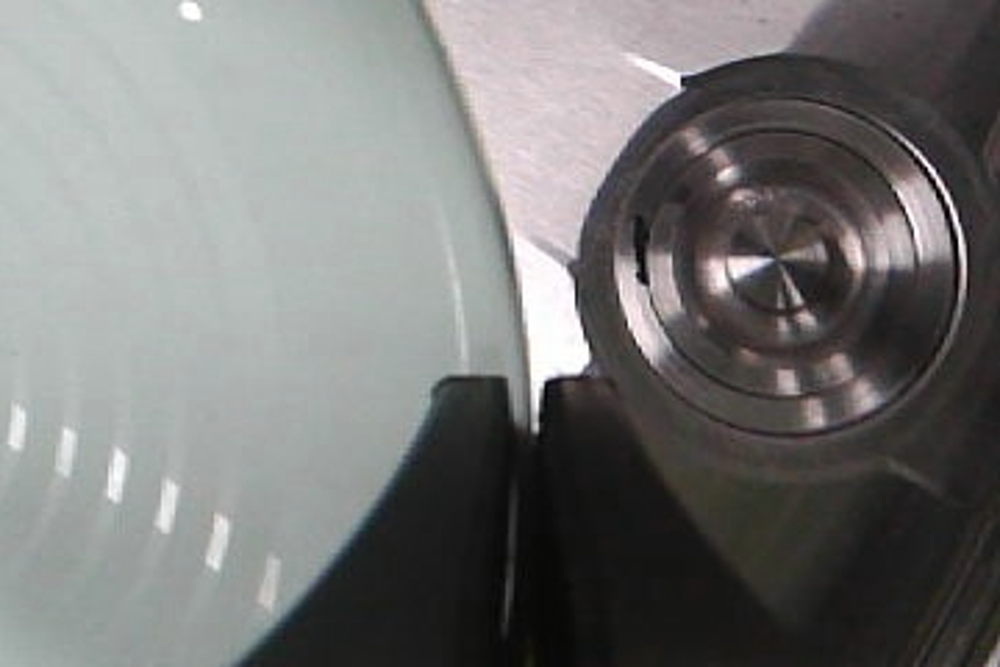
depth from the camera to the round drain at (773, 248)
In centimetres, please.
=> The camera is 43.3cm from the round drain at (773, 248).
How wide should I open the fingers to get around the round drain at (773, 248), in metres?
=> 0.116m or so.
